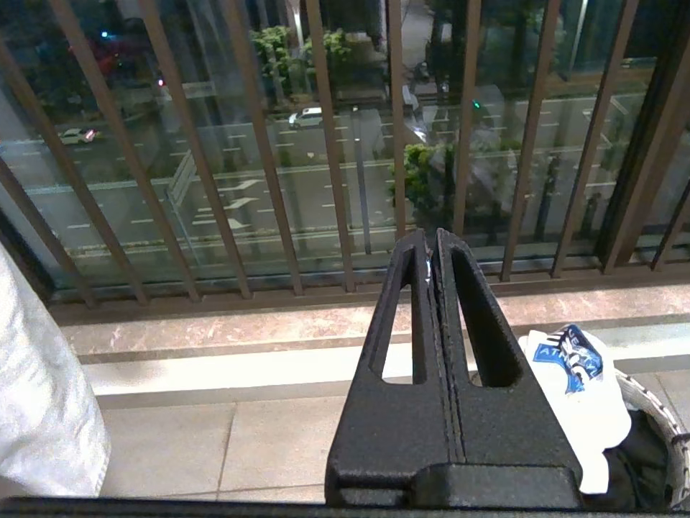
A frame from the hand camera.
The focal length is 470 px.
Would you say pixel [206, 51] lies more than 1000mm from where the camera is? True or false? False
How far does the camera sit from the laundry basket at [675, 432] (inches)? 31.2in
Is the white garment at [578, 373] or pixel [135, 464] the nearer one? The white garment at [578, 373]
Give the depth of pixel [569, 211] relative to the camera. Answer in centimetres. 100.5cm
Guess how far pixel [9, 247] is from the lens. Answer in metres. 1.126m
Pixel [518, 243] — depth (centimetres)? 109.9cm
